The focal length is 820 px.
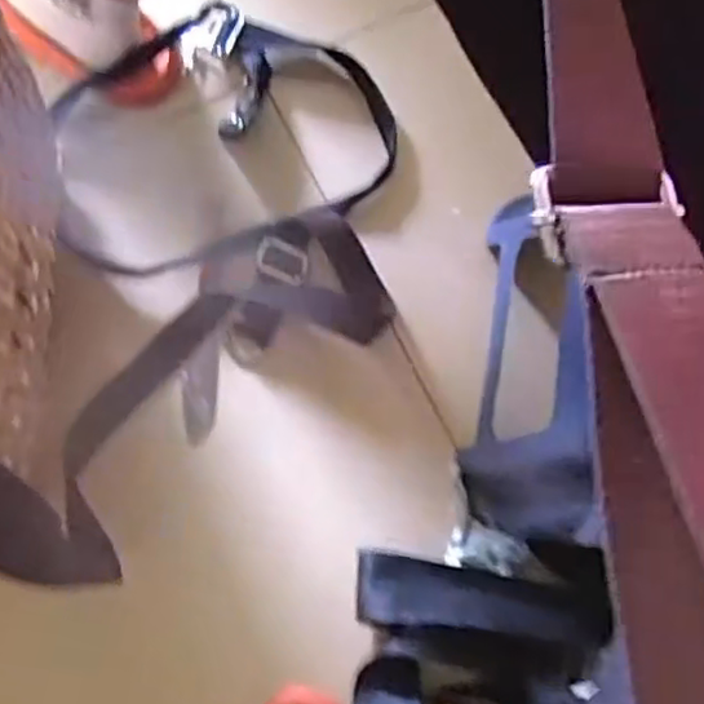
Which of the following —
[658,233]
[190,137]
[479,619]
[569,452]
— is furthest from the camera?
[190,137]

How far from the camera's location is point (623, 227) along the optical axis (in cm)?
22.1

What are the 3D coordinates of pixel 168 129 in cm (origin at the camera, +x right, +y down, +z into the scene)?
(-15.7, -19.0, 67.6)

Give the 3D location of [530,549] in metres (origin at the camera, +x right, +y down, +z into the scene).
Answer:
(0.132, 0.146, 0.645)

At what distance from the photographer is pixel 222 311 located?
2.149 ft

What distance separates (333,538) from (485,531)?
127 mm

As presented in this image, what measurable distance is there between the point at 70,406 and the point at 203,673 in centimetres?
24.1

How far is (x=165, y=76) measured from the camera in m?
0.67

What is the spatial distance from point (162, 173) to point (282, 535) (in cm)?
31.9

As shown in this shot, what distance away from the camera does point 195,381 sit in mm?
650

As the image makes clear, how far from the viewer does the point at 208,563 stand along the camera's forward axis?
68.8 centimetres

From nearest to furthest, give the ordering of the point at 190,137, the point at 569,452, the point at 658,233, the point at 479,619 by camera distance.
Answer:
the point at 658,233 < the point at 569,452 < the point at 479,619 < the point at 190,137

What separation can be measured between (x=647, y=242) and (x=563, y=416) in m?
0.30

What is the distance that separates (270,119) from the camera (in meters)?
0.68

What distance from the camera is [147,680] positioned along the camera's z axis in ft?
2.15

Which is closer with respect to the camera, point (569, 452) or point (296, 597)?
point (569, 452)

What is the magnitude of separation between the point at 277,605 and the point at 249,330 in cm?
22.6

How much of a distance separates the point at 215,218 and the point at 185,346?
4.28 inches

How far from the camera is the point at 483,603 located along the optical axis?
0.62m

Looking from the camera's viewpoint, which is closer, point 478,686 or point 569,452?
point 569,452

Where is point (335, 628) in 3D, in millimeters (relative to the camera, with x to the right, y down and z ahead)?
(-15, 222, 690)

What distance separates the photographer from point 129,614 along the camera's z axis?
2.186 feet
